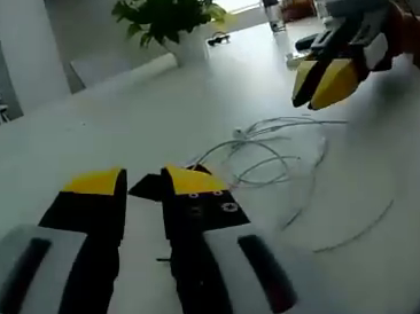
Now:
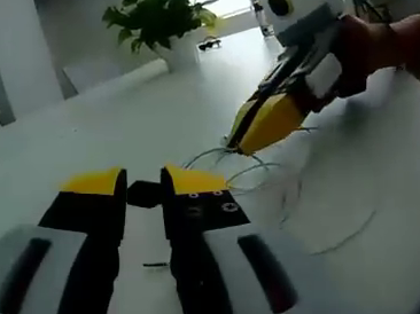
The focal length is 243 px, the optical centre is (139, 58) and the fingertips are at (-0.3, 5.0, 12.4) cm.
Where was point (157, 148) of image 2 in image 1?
[164, 144]
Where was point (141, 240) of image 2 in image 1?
[144, 238]
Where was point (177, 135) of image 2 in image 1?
[187, 130]
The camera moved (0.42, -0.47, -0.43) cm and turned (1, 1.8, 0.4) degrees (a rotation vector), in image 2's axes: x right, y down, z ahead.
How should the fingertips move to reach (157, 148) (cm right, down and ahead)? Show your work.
Same point in image 1: (164, 144)
Lens distortion: small
Without the rotation = (164, 144) rotated by (-1, -1.8, -0.4) degrees = (157, 148)
Shift in x = 157 - 157 = 0 px, too small to triangulate
Estimated depth ≈ 30.2 cm
Right of the camera ≈ 2.4 cm
Down from the camera ≈ 11.8 cm
Offset = (right, down, depth) - fingertips = (2.4, 11.8, 30.2) - (-0.3, 5.0, 12.4) = (2.7, 6.8, 17.8) cm
If I closed now, would that point be between the fingertips? no
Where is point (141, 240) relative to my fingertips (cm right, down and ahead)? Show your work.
Same point in image 1: (144, 238)
Lens distortion: too large to triangulate
Estimated depth ≈ 14.0 cm
Right of the camera ≈ 0.1 cm
Down from the camera ≈ 13.2 cm
Offset = (right, down, depth) - fingertips = (0.1, 13.2, 14.0) - (-0.3, 5.0, 12.4) = (0.4, 8.2, 1.6) cm
If I closed now, would that point be between the fingertips? no
